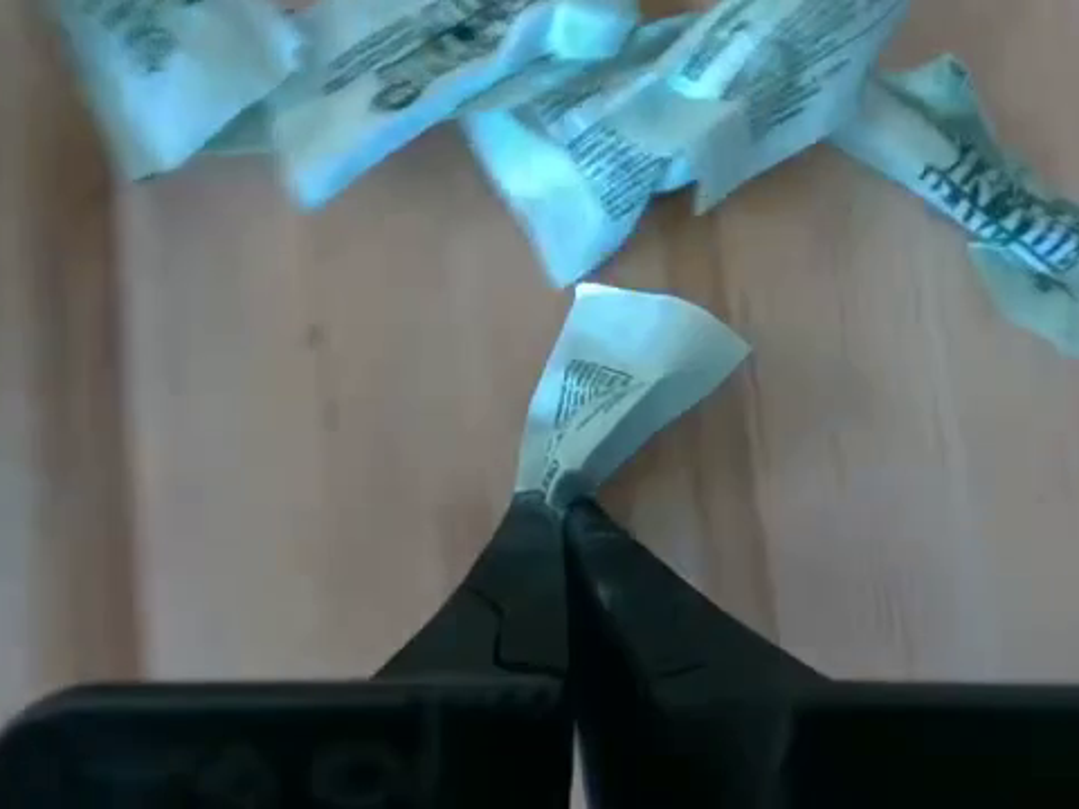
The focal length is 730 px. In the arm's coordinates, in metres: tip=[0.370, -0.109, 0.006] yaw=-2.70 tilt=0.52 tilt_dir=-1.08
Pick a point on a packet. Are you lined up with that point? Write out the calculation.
Packet: at (565, 459)
Going straight down, the gripper lands at: (563, 538)
Offset right in the image ≈ 0.000 m
Offset up in the image ≈ 0.012 m
Image right, in the arm's axes = (cos(yaw), sin(yaw)) = (cos(-2.70), sin(-2.70)) = (-0.904, -0.427)
Image up, in the arm's axes = (-sin(yaw), cos(yaw)) = (0.427, -0.904)
Move = offset right × image right + offset up × image up = 0.000 × (-0.904, -0.427) + 0.012 × (0.427, -0.904) = (0.005, -0.011) m
Goal = tip + move = (0.370, -0.109) + (0.005, -0.011) = (0.375, -0.120) m
Distance to move = √(0.005² + (-0.011)²) = 0.012 m
Lined up (within 0.02 m)? 0.012 < 0.02, so yes
